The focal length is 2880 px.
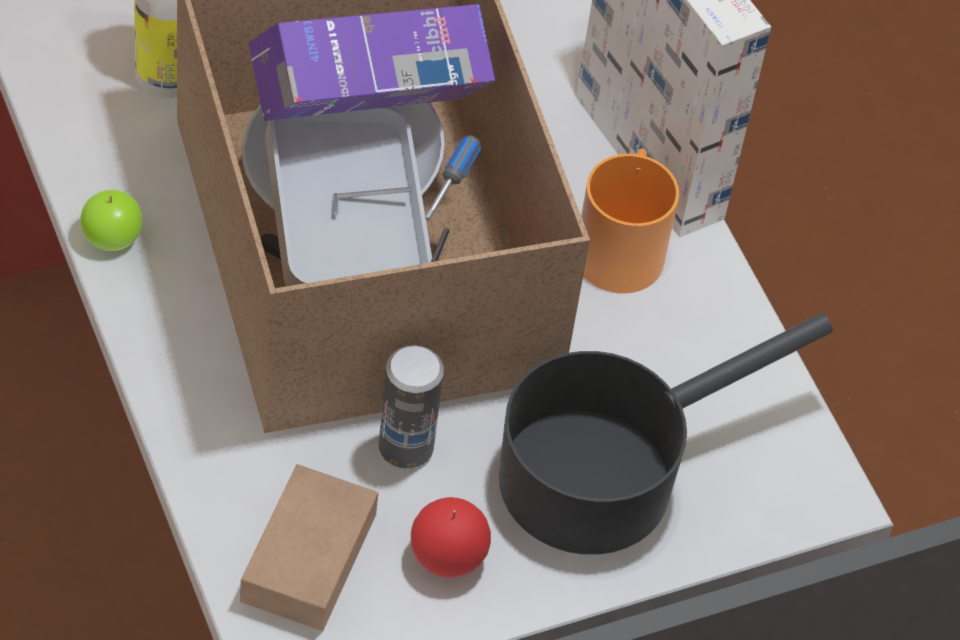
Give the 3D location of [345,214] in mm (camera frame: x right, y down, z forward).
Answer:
(-128, -100, 2732)

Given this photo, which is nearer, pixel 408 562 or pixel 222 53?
pixel 408 562

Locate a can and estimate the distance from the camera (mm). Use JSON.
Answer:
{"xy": [410, 406], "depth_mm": 2650}

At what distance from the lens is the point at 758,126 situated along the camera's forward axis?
3.87 m

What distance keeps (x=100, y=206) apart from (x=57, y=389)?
2.400 ft

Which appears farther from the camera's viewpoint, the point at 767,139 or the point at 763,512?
the point at 767,139

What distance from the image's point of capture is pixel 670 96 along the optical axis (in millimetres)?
2837

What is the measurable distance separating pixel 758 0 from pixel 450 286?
148.8 centimetres

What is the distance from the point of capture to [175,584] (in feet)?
11.04

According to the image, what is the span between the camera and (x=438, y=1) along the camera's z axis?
9.602 ft

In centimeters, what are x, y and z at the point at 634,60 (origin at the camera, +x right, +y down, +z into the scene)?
(15.4, -25.9, 288.0)

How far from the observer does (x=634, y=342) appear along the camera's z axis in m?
2.85

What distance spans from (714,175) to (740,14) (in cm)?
20.9

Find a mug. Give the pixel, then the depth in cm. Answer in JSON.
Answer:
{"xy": [628, 221], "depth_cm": 293.2}

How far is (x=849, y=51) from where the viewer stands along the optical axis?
13.004 ft

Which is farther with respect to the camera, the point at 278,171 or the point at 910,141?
the point at 910,141

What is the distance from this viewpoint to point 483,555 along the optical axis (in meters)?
2.64

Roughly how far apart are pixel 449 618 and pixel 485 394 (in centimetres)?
25.6

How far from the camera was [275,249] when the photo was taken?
9.389 feet
